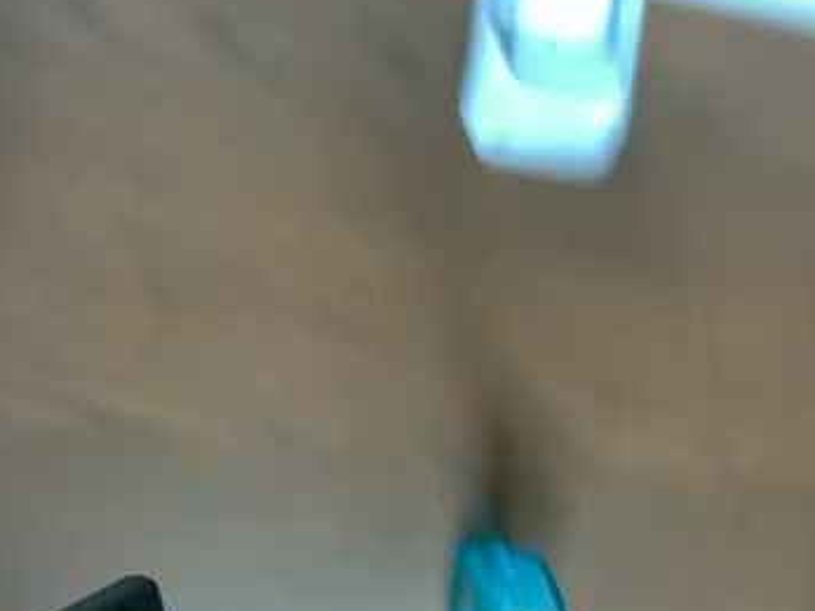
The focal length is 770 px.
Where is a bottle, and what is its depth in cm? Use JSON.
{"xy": [557, 1], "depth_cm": 42.5}
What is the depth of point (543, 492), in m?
0.440
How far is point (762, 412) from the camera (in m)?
0.477
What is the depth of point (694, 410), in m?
0.469
